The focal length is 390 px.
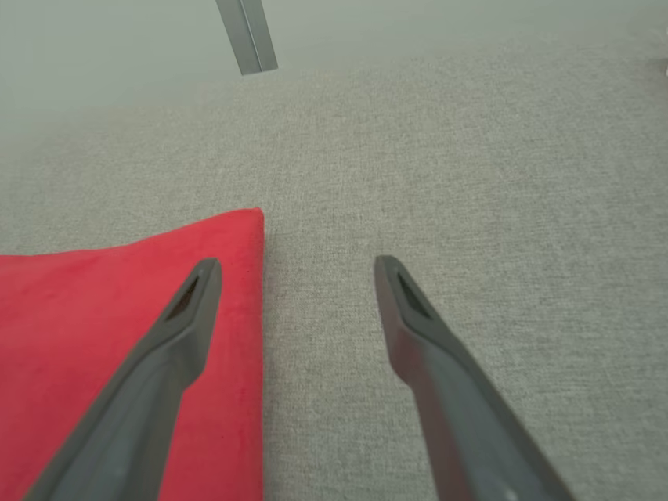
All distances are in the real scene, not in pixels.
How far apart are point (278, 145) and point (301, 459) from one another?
200 mm

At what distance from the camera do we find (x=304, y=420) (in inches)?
6.35

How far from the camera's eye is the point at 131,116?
0.364 m

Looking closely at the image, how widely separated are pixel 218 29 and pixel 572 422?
0.710 m

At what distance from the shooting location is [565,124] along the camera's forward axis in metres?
0.243

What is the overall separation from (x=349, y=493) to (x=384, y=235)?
0.387 ft

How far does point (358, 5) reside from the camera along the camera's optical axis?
601 mm

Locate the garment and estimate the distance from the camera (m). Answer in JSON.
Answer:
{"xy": [41, 362], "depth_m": 0.152}

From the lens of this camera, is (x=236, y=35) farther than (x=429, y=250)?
Yes

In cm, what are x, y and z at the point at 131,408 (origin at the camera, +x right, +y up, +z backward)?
(-3.4, -2.7, -6.3)

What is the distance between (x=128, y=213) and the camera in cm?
25.4

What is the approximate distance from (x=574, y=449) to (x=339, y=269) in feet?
0.374

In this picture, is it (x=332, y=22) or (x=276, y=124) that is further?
(x=332, y=22)

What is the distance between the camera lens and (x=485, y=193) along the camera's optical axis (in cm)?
21.7

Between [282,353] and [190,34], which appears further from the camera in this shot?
[190,34]

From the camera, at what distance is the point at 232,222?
191mm

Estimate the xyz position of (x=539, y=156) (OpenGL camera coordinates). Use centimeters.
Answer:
(11.3, 5.3, -22.9)

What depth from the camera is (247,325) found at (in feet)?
0.529
